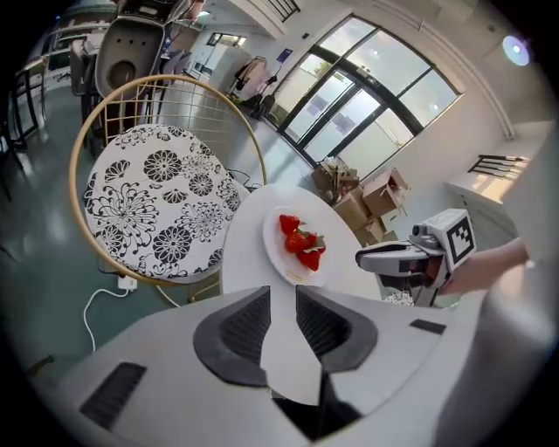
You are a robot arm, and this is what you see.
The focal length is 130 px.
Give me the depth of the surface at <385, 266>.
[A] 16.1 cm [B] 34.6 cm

A

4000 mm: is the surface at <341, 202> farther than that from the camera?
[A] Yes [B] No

B

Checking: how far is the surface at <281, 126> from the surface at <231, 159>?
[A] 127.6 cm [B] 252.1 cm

B

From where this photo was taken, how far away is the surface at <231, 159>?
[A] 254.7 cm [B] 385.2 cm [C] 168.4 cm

C

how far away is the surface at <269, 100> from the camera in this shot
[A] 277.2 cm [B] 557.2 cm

A

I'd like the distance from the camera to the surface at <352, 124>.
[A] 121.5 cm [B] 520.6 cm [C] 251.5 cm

C

